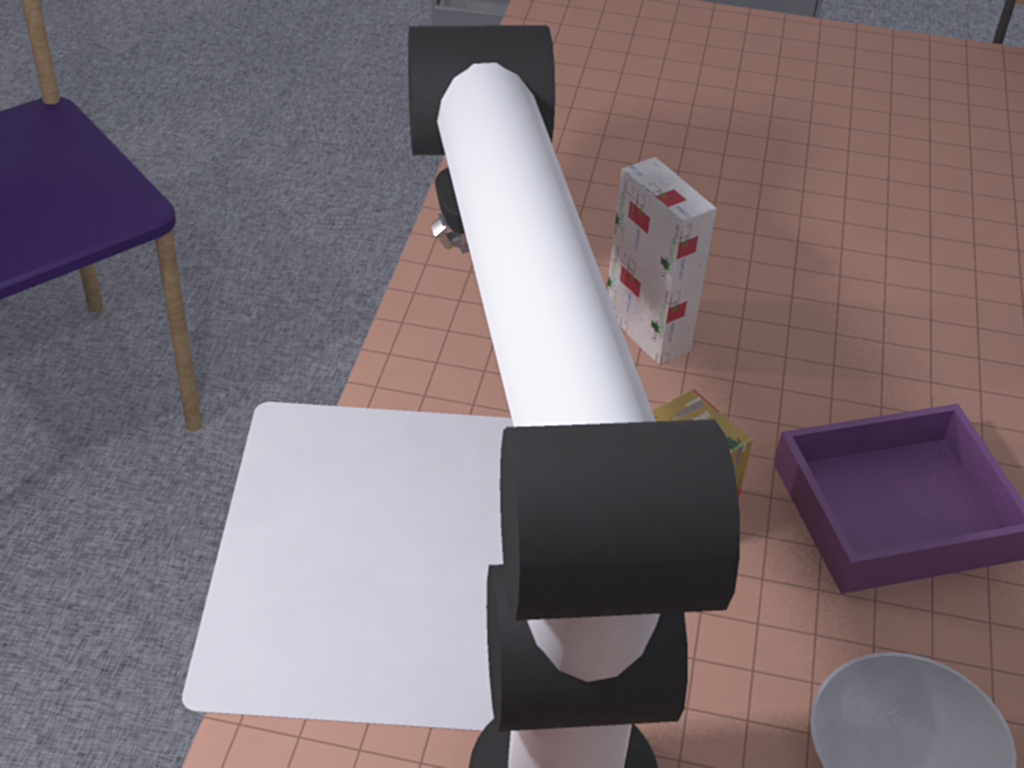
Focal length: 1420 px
Seen from the camera, the tray at (901,497) lies at a depth of 127cm.
Measured from the camera, point (634,735) is 104cm away.
Measured from the camera, the farther of point (609,332) and point (806,590) is point (806,590).
The box at (659,258) lies at roughly 131cm from the camera.
The distance from the camera to point (892,603) is 119cm.
The estimated distance from point (806,590) to point (446,619) is 30cm.
The estimated distance from point (870,573) to the box at (659,258) is 34cm.
